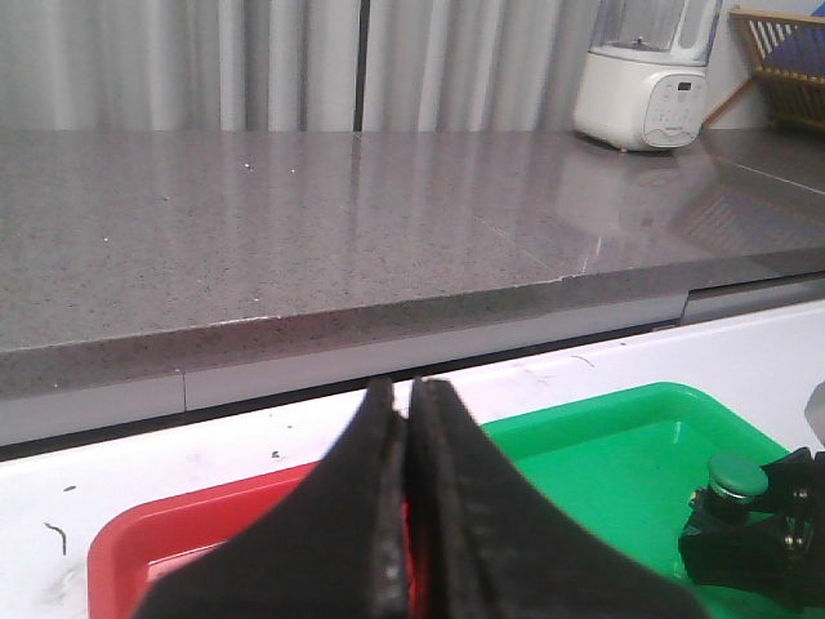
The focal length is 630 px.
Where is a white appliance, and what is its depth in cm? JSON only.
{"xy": [645, 92], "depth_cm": 116.3}
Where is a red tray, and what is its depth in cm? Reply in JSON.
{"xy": [195, 542], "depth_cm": 42.2}
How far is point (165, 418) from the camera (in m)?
0.543
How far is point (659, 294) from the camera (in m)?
0.723
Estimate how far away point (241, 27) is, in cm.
105.1
